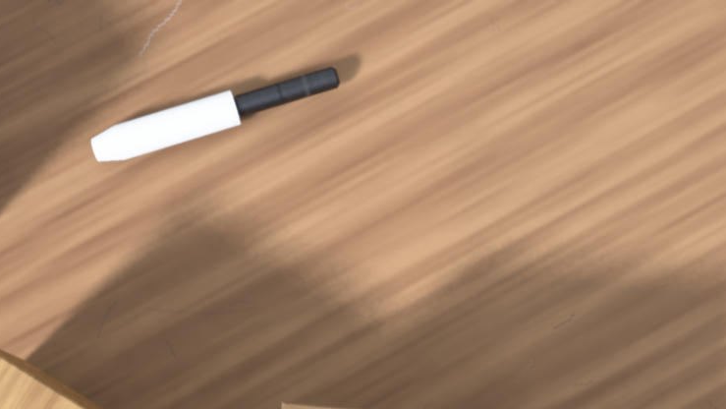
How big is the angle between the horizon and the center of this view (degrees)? 76
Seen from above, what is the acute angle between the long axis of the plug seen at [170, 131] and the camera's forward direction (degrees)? 68
